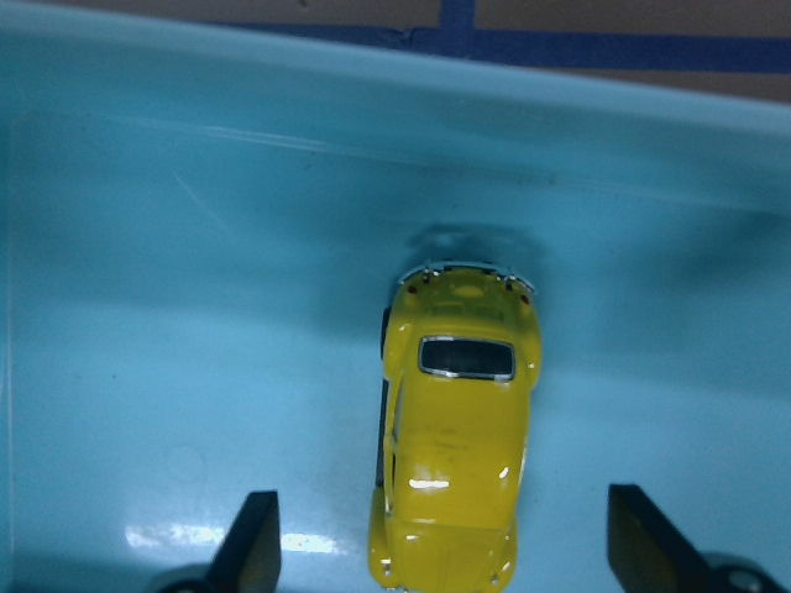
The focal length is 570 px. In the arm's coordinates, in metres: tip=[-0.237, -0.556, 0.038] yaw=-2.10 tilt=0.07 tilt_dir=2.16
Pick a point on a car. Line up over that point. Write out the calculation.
Car: pixel (460, 324)
Where the gripper would land: (441, 507)
Offset right in the picture ≈ 0.006 m
Offset up in the picture ≈ 0.051 m
Picture right, in the arm's axes = (cos(yaw), sin(yaw)) = (cos(-2.10), sin(-2.10)) = (-0.505, -0.863)
Picture up, in the arm's axes = (-sin(yaw), cos(yaw)) = (0.863, -0.505)
Move = offset right · picture right + offset up · picture up = 0.006 · (-0.505, -0.863) + 0.051 · (0.863, -0.505) = (0.041, -0.031) m
New position = tip + move = (-0.237, -0.556) + (0.041, -0.031) = (-0.196, -0.587) m
Length of the move = √(0.041² + (-0.031)²) = 0.051 m
Lined up before the move (within 0.02 m)? 0.051 ≥ 0.02, so no
